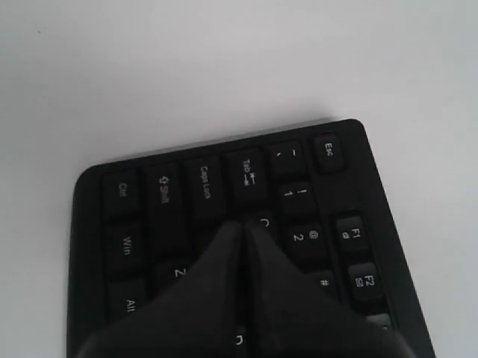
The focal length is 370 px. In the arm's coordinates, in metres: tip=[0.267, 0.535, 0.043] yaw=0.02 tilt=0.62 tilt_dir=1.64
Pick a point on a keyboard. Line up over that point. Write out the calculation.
Keyboard: pixel (148, 212)
Where the gripper would land: (243, 265)
Error right in the image: about -0.043 m
Error up in the image: about 0.023 m
Image right, in the arm's axes = (cos(yaw), sin(yaw)) = (cos(0.02), sin(0.02)) = (1.000, 0.020)
Image up, in the arm's axes = (-sin(yaw), cos(yaw)) = (-0.020, 1.000)
Move = error right * image right + error up * image up = -0.043 * (1.000, 0.020) + 0.023 * (-0.020, 1.000) = (-0.043, 0.022) m
New position = tip + move = (0.267, 0.535) + (-0.043, 0.022) = (0.224, 0.557) m
Length of the move = sqrt((-0.043)^2 + 0.022^2) = 0.048 m
Already lined up (within 0.02 m)? 0.048 >= 0.02, so no
